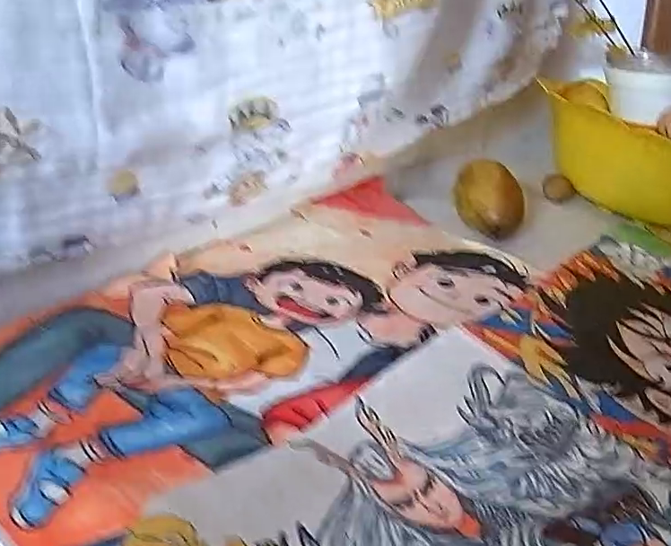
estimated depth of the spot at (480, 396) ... 0.310 m
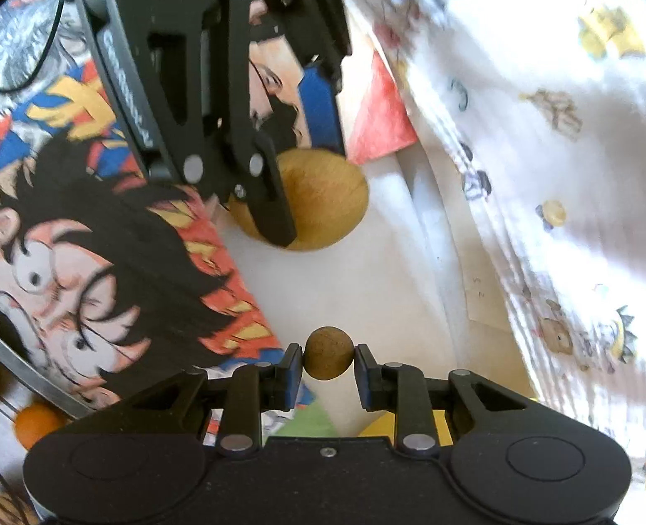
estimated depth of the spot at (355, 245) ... 0.233 m
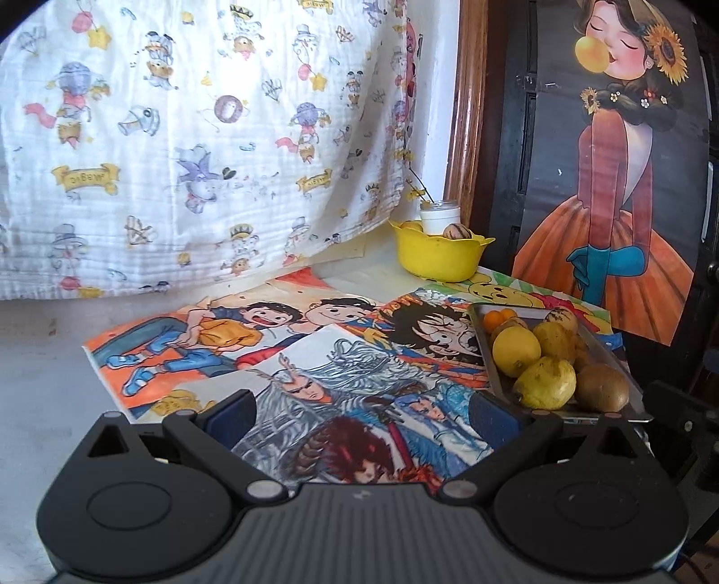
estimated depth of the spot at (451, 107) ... 0.690 m
